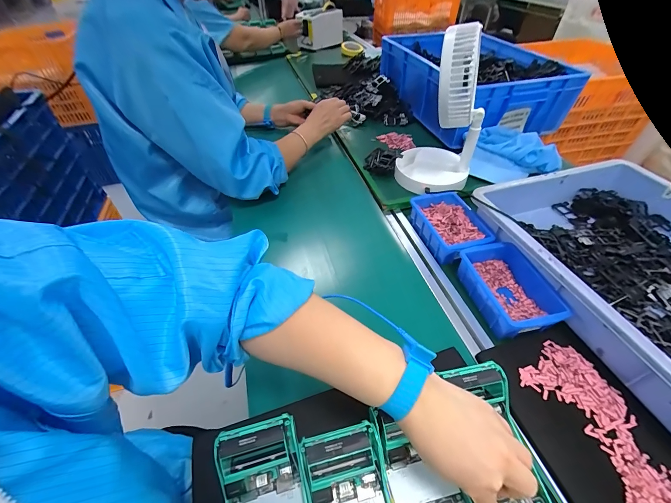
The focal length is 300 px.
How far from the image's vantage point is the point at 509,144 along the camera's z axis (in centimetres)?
62.2

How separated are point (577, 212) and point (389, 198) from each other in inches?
14.33

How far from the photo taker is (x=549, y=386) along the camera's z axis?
37.4 centimetres

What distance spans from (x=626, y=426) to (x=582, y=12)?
235.6cm

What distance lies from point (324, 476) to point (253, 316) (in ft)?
0.528

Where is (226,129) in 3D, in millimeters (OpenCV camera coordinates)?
(-201, -225, 555)

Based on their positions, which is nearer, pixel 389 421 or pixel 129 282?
pixel 129 282

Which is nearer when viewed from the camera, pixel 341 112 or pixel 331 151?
pixel 341 112

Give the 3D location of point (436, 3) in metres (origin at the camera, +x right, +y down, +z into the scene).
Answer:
(0.612, -1.504, 1.826)

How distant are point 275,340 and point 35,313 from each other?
16.5 centimetres

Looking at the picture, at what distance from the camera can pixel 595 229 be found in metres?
0.547

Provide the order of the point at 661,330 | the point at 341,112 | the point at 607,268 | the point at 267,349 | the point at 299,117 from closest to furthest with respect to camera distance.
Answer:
the point at 267,349, the point at 661,330, the point at 607,268, the point at 341,112, the point at 299,117

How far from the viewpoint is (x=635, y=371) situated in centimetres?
35.2

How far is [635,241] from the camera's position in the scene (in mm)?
506

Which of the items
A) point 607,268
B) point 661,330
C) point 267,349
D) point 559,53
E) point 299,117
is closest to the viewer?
point 267,349

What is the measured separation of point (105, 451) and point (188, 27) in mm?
544

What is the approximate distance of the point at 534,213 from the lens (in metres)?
0.595

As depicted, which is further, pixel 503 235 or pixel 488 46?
pixel 488 46

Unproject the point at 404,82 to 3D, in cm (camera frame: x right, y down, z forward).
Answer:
(19.1, -47.1, 83.7)

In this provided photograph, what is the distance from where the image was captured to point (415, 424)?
0.262 metres

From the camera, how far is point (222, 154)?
0.559 metres

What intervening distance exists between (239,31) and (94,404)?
3.606 ft

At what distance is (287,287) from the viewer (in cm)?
28.9
